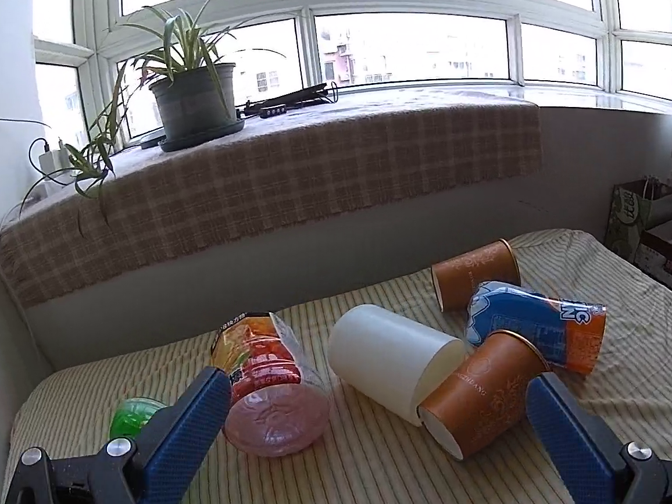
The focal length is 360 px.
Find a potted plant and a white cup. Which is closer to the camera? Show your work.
Potted plant: at (193, 102), depth ≈ 43.6 cm
White cup: at (391, 363), depth ≈ 24.6 cm
Comparison: 24.6 < 43.6
Closer to the camera: white cup
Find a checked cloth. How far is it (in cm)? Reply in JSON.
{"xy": [286, 183], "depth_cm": 45.3}
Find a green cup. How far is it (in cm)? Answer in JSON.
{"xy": [132, 415], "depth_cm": 21.0}
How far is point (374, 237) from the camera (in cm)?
53.2
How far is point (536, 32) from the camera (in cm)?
125.9
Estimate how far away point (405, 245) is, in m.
0.557
